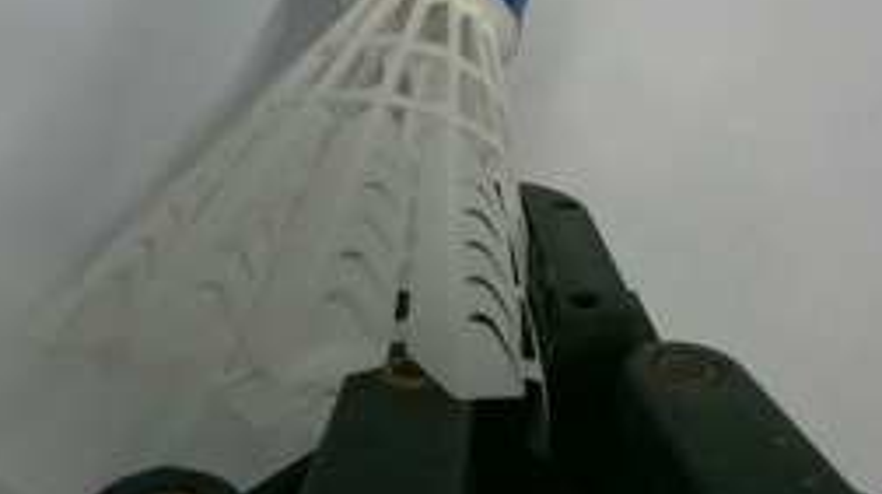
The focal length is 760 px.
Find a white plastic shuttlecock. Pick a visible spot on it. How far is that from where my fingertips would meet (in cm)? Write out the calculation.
Where the fingertips would meet: pixel (502, 238), depth: about 11.2 cm
White plastic shuttlecock: pixel (327, 247), depth: about 8.6 cm
Forward = object depth - fingertip depth = 8.6 - 11.2 = -2.6 cm
Right of the fingertips: about -2.2 cm
Down from the fingertips: about 0.1 cm
Distance = sqrt(forward^2 + right^2 + down^2) = sqrt((-2.6)^2 + (-2.2)^2 + 0.1^2) = 3.4 cm
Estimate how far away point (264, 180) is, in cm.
8.9
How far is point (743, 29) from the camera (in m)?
0.137
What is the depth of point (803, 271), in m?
0.140
